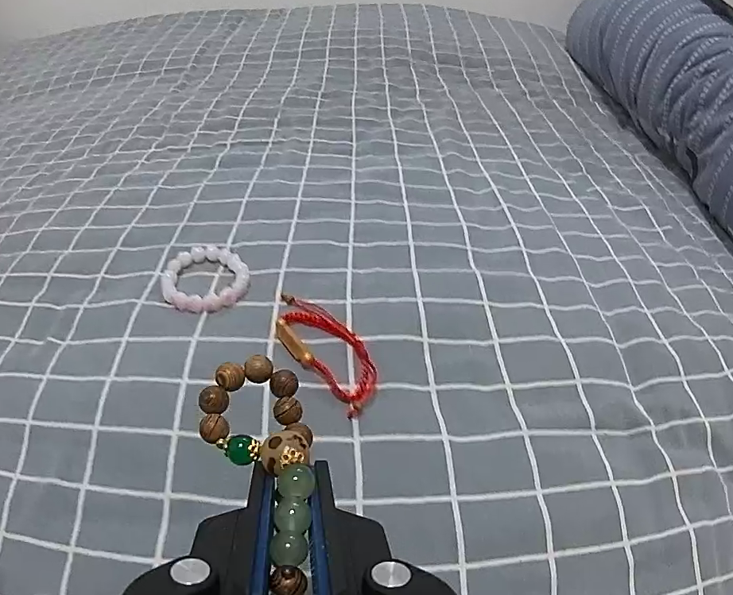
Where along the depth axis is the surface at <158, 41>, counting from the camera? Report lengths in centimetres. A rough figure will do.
Maybe 84 cm.
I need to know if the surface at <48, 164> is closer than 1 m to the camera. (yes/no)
Yes.
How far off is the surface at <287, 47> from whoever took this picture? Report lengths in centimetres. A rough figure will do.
It's roughly 82 cm from the lens.
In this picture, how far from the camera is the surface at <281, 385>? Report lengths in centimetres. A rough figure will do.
I'd say 13 cm.
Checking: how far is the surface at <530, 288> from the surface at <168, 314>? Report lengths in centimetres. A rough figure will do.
Close to 27 cm.
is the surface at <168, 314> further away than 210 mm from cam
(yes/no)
Yes.
